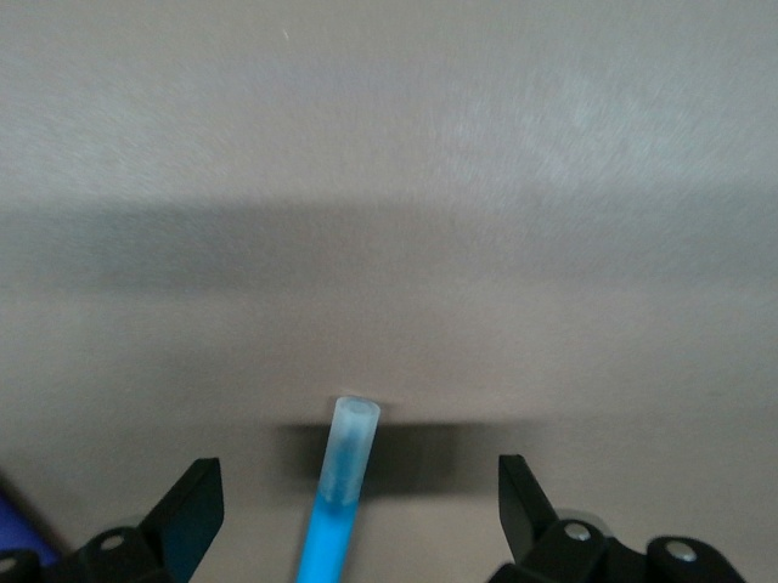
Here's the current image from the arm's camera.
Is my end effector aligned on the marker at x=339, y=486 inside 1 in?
yes
